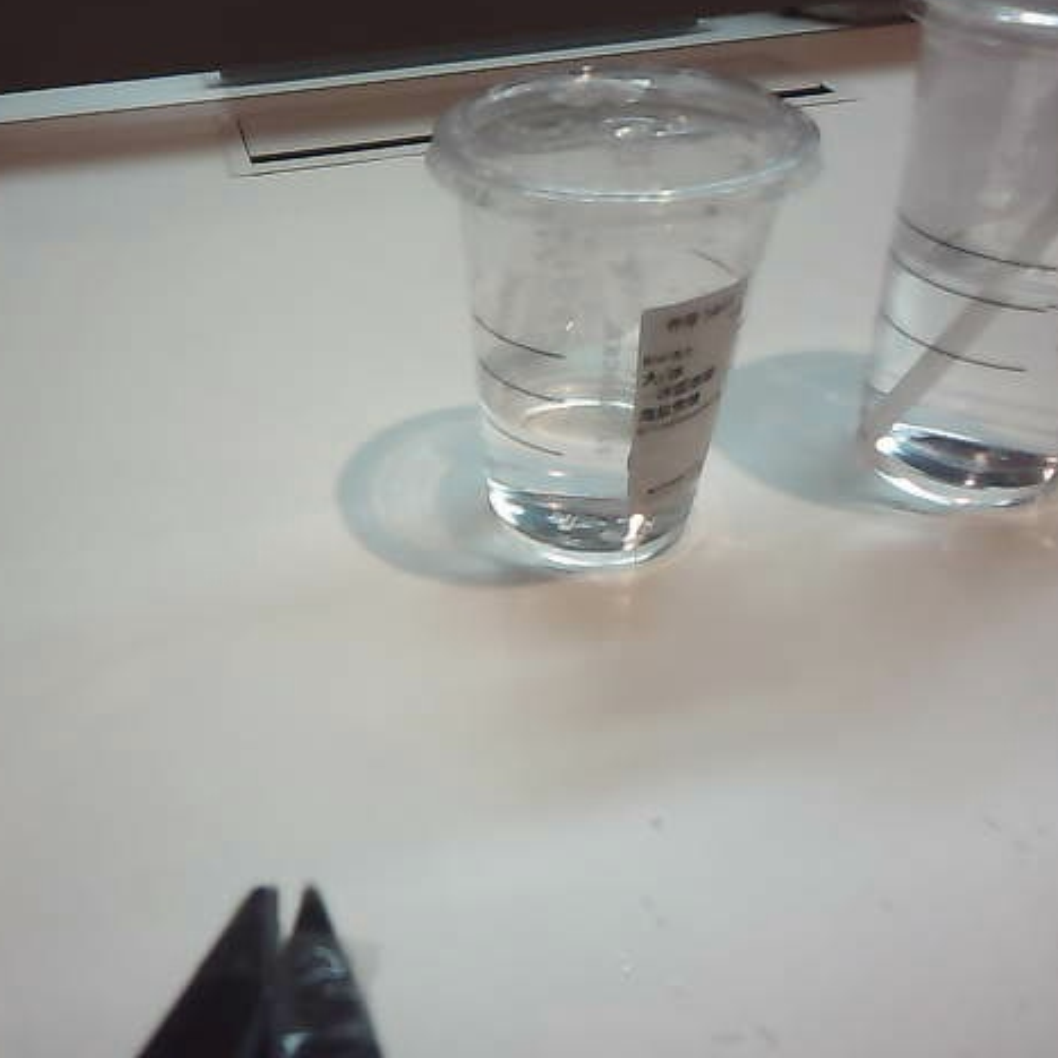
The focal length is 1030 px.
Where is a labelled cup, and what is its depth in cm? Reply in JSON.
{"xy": [617, 311], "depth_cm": 25.2}
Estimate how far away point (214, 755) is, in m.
0.264
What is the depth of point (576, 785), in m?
0.251
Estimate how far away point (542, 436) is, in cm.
28.6
